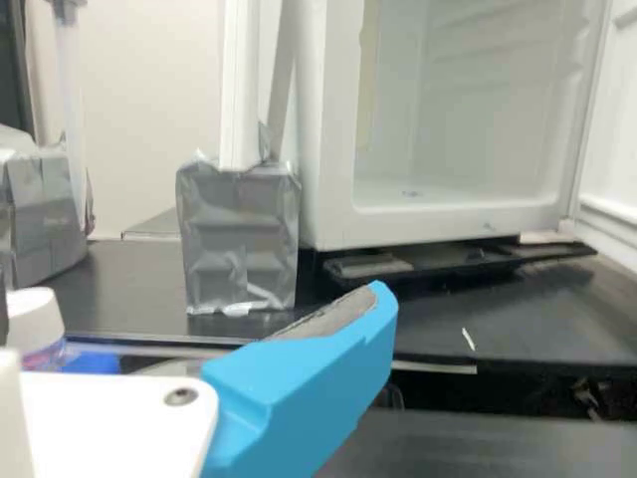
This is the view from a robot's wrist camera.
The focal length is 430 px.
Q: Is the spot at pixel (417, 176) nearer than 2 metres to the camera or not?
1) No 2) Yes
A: 2)
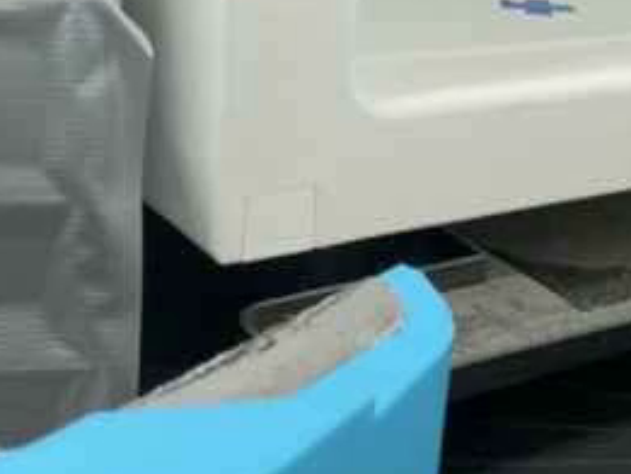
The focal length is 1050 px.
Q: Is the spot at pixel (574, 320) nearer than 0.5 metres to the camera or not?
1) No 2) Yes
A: 2)
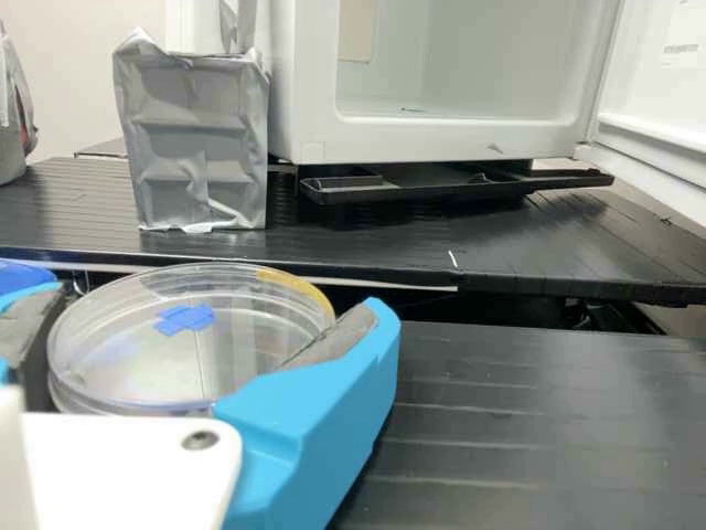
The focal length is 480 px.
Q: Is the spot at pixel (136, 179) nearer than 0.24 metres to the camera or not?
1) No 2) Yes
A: 1)
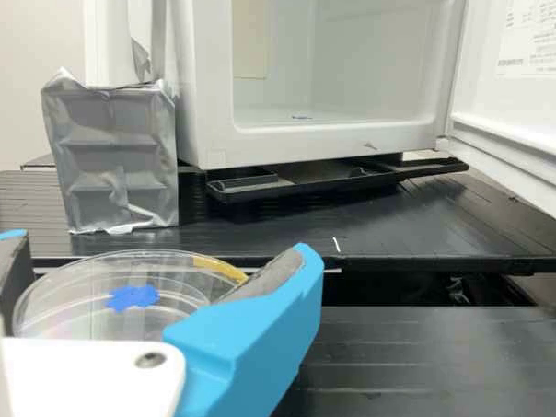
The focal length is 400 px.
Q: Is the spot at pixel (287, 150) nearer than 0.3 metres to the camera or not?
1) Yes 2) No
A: 2)
